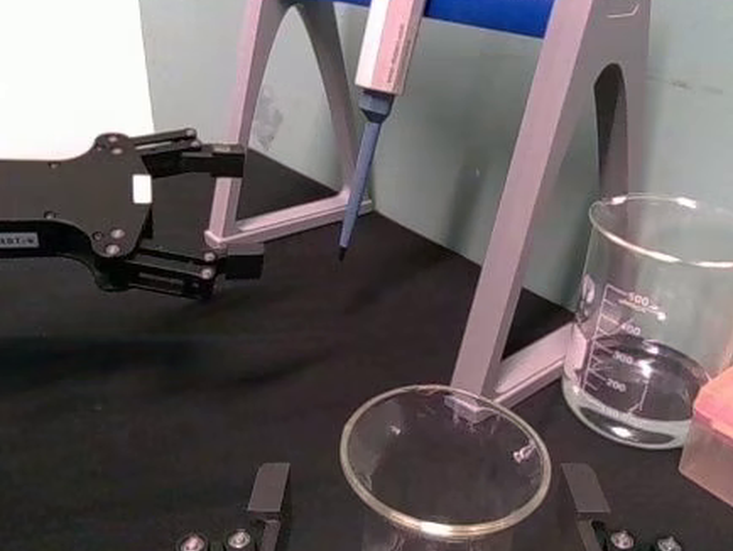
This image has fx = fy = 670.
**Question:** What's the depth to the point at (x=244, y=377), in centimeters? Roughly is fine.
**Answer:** Its depth is about 41 cm.

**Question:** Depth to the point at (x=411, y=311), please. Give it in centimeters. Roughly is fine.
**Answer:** About 48 cm.

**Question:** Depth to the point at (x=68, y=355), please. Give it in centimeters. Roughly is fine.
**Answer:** It's 42 cm away.

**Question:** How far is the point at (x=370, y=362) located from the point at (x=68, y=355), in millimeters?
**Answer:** Just about 189 mm.

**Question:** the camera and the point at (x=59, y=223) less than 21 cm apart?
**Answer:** no

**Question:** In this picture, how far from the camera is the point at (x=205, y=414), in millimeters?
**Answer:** 376 mm from the camera.

